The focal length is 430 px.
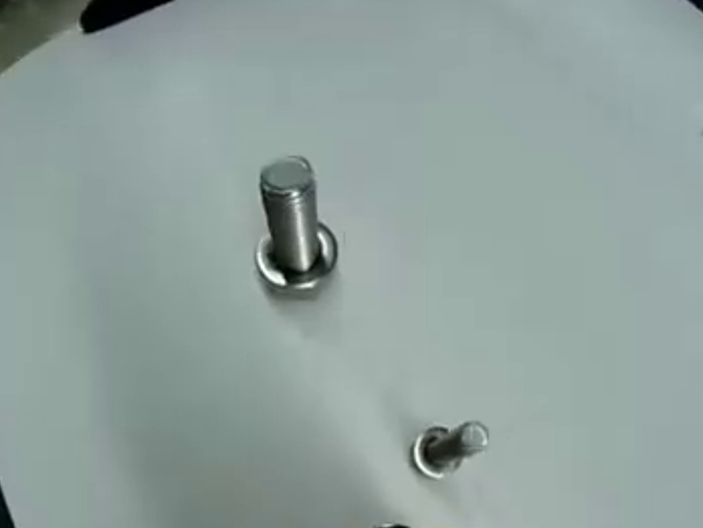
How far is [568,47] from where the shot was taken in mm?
331

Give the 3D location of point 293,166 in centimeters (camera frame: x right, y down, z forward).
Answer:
(-2.0, -3.4, 14.3)

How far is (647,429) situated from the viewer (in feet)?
0.534

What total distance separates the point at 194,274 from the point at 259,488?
10.4 cm

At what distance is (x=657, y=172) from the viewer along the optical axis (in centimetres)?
25.4

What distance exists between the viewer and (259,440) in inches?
6.31

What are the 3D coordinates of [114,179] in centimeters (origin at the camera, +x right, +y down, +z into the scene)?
(-14.4, -5.8, 23.1)

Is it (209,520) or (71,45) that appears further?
(71,45)

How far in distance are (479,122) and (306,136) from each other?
0.357 feet

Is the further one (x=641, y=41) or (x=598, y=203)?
(x=641, y=41)

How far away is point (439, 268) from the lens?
20.2 centimetres

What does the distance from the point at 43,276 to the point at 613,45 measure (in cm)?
53.1

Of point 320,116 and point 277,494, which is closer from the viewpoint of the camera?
point 277,494

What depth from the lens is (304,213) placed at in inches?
5.97

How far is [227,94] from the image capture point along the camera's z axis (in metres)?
0.267

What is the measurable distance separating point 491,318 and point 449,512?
8.9 cm

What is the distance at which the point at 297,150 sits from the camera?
0.238 meters
